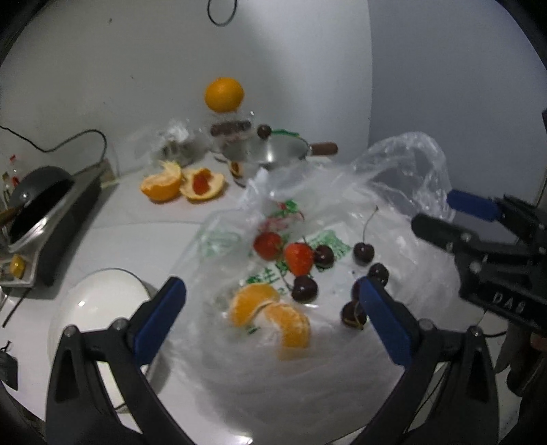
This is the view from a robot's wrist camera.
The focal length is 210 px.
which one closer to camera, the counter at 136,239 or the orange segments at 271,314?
The orange segments
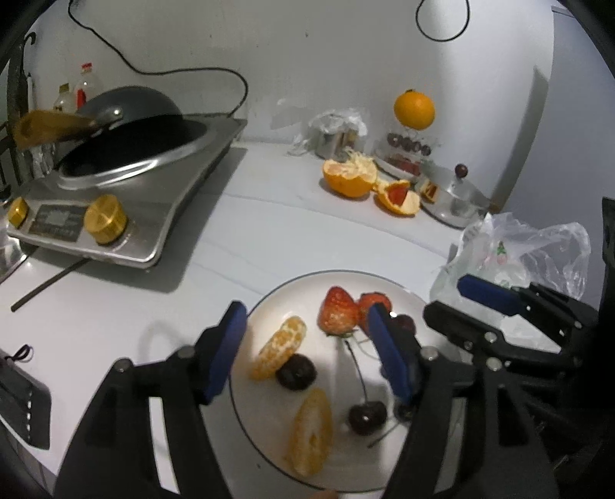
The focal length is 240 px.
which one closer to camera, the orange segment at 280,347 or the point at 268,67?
The orange segment at 280,347
